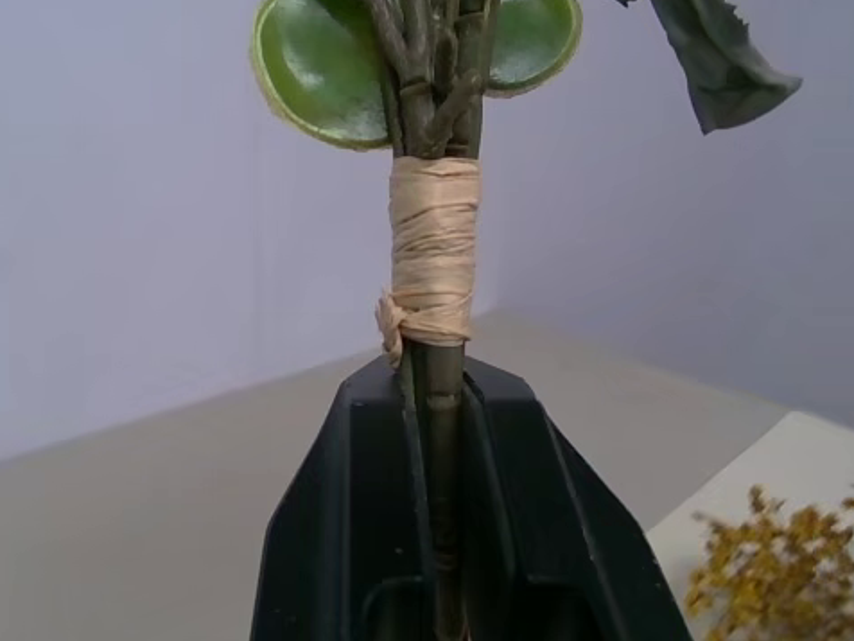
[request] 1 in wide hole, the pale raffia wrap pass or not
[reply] yes
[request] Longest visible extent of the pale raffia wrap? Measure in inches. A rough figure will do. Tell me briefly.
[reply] Probably 1 in.
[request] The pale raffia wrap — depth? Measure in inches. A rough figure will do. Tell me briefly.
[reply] 3 in or so.
